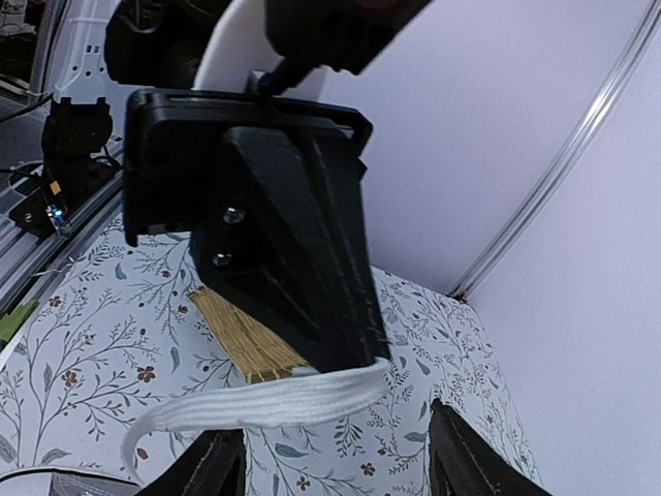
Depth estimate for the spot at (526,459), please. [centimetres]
42.9 centimetres

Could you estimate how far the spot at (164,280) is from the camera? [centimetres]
39.6 centimetres

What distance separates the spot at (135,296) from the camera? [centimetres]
35.5 centimetres

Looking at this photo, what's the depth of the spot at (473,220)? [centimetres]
69.7 centimetres

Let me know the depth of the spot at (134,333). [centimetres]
32.0 centimetres

